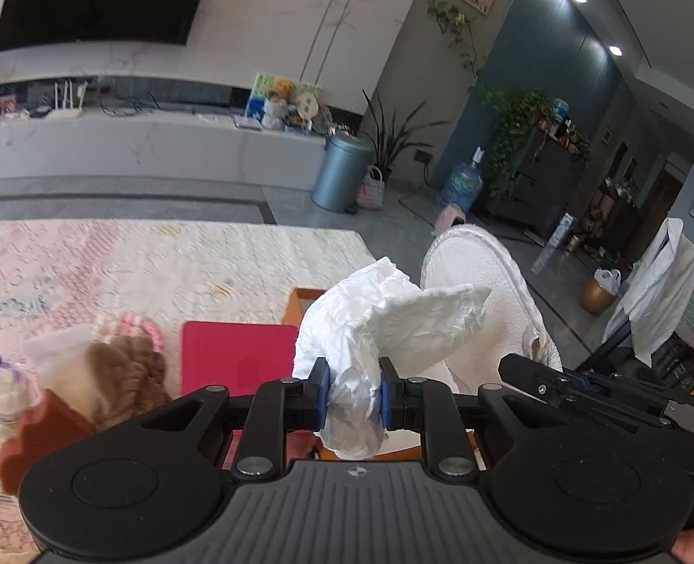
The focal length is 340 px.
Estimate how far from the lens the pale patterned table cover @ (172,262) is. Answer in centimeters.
51.1 centimeters, roughly.
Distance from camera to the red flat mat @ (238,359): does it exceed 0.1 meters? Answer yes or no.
yes
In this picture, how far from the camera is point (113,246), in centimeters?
Estimated at 48.4 centimeters.
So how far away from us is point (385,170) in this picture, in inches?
I'd say 83.3 inches.
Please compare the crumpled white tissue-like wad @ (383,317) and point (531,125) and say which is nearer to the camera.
The crumpled white tissue-like wad @ (383,317) is nearer.
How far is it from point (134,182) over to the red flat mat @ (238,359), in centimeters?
Somewhere around 163.5 centimeters.
